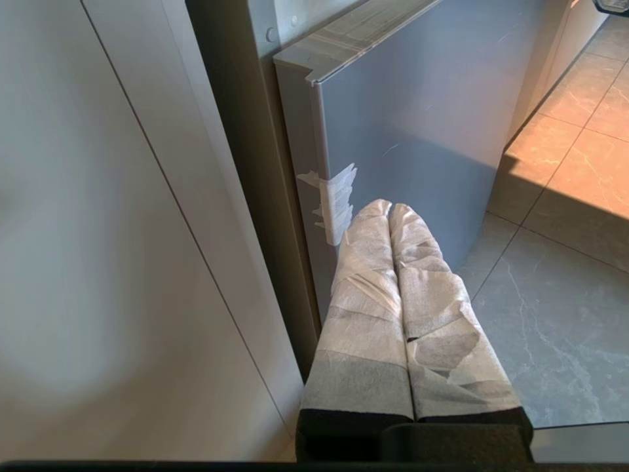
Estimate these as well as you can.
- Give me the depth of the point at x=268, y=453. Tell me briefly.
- Measured from the camera, the point at x=268, y=453 is 0.828 m away.
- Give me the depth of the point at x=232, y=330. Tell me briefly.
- Measured from the camera, the point at x=232, y=330 is 0.534 m away.
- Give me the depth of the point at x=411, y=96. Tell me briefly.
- Measured from the camera, the point at x=411, y=96 is 0.452 m away.
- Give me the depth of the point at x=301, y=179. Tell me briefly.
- Measured from the camera, the point at x=301, y=179 is 0.426 m away.
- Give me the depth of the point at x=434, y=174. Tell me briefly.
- Measured from the camera, the point at x=434, y=174 is 0.626 m away.
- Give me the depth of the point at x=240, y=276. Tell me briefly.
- Measured from the camera, the point at x=240, y=276 is 0.497 m away.
